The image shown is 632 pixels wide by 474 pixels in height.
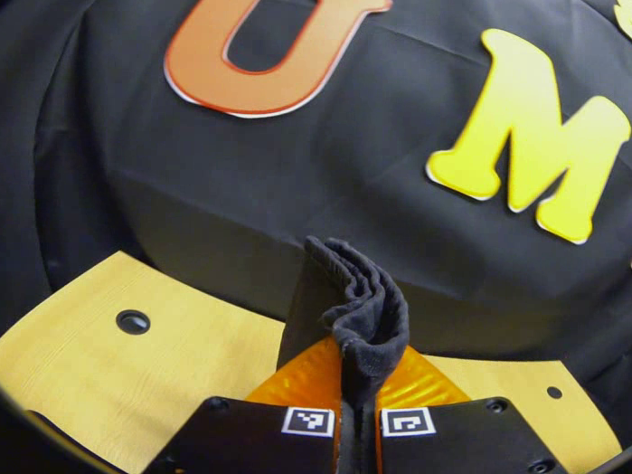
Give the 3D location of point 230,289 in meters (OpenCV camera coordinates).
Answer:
(-0.140, 0.097, 0.447)

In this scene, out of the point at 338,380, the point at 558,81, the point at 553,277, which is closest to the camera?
the point at 338,380

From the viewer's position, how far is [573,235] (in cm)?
33.9

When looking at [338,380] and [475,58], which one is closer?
[338,380]

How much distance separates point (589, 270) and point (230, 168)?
638 millimetres

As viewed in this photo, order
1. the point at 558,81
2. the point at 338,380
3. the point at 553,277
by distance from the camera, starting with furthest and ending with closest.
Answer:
the point at 553,277, the point at 558,81, the point at 338,380

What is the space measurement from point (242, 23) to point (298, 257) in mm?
387

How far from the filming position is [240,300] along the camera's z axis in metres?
0.46

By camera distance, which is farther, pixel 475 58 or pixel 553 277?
pixel 553 277

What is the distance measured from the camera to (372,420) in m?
0.07

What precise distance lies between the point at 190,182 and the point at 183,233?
0.09 meters

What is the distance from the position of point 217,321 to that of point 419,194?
1.159ft

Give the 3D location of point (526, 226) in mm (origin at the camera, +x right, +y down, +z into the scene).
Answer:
(311, -11, 348)

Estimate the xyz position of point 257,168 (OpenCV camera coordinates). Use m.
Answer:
(-0.077, -0.096, 0.353)

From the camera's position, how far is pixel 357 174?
0.35 metres

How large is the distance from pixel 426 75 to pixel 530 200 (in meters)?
0.25

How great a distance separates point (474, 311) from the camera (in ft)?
1.35

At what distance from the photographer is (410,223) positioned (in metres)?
0.37

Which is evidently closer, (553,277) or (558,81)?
(558,81)

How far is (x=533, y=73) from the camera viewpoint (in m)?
0.27

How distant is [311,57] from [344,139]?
0.13 m

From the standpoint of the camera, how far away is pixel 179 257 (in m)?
0.43

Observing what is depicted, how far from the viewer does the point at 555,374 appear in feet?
1.39
